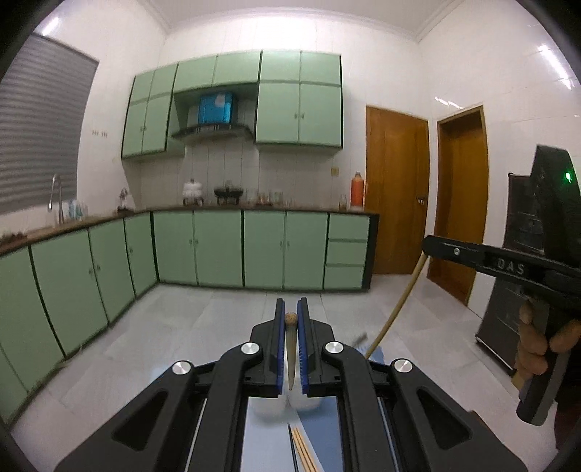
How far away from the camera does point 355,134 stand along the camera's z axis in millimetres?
2211

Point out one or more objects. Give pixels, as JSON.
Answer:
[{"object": "wooden chopstick", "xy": [291, 349]}]

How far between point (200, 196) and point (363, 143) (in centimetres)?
186.4

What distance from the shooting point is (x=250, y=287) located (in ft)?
6.716

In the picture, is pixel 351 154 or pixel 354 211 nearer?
pixel 354 211

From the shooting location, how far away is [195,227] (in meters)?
1.898

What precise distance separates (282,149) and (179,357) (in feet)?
6.507

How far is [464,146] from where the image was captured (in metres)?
1.803

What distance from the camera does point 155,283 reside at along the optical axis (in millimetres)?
2007

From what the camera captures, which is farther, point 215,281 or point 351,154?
point 351,154

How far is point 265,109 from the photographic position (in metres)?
1.736

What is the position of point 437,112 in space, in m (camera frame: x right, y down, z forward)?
(1.895, -1.735, 2.018)

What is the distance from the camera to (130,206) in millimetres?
2110

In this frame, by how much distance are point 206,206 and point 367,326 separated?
5.500 feet

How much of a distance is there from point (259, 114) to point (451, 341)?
246.8 centimetres

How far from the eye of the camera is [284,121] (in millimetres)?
1768

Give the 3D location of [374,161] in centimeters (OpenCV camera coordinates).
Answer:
(96.5, -98.5, 229.3)

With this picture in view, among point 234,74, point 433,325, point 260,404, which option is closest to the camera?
point 260,404
